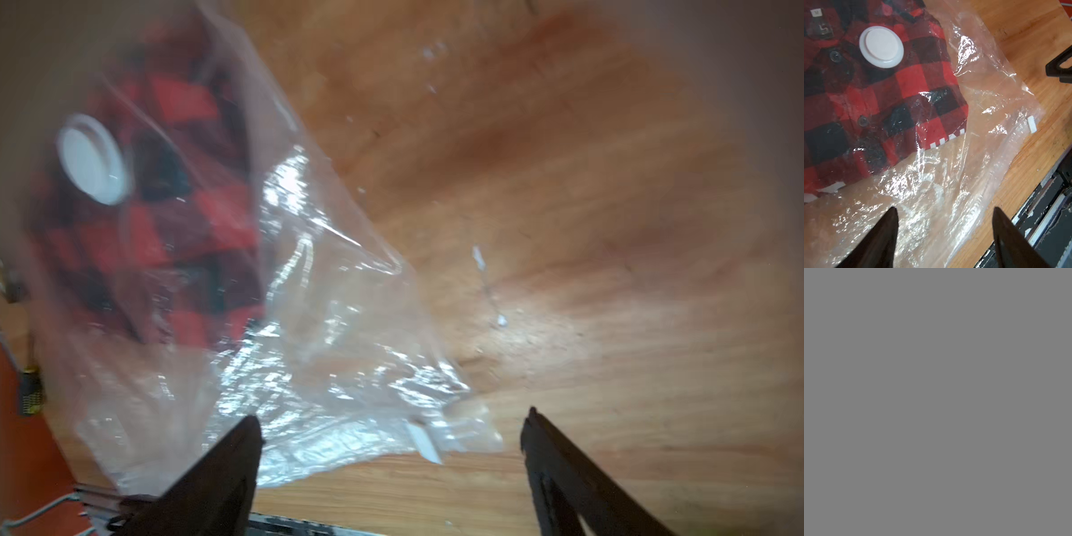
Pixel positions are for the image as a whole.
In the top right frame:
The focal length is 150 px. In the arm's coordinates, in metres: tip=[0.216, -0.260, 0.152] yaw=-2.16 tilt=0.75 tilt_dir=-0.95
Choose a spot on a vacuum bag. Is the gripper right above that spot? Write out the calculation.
Vacuum bag: at (935, 167)
Going straight down, the gripper lands at: (915, 187)
Offset right in the picture ≈ 0.030 m
Offset up in the picture ≈ 0.027 m
Picture right, in the arm's axes = (cos(yaw), sin(yaw)) = (cos(-2.16), sin(-2.16)) = (-0.556, -0.831)
Picture up, in the arm's axes = (-sin(yaw), cos(yaw)) = (0.831, -0.556)
Move = offset right * picture right + offset up * picture up = 0.030 * (-0.556, -0.831) + 0.027 * (0.831, -0.556) = (0.006, -0.040) m
Target = tip + move = (0.216, -0.260) + (0.006, -0.040) = (0.222, -0.300) m
Length of the move = sqrt(0.006^2 + (-0.040)^2) = 0.040 m
Lined up (within 0.02 m)? 0.040 >= 0.02, so no
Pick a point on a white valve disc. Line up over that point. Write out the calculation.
White valve disc: at (881, 47)
Going straight down, the gripper lands at: (915, 187)
Offset right in the picture ≈ -0.055 m
Offset up in the picture ≈ 0.160 m
Picture right, in the arm's axes = (cos(yaw), sin(yaw)) = (cos(-2.16), sin(-2.16)) = (-0.556, -0.831)
Picture up, in the arm's axes = (-sin(yaw), cos(yaw)) = (0.831, -0.556)
Move = offset right * picture right + offset up * picture up = -0.055 * (-0.556, -0.831) + 0.160 * (0.831, -0.556) = (0.164, -0.043) m
Target = tip + move = (0.216, -0.260) + (0.164, -0.043) = (0.380, -0.303) m
Length of the move = sqrt(0.164^2 + (-0.043)^2) = 0.170 m
Lined up already (within 0.02 m)? 0.170 >= 0.02, so no
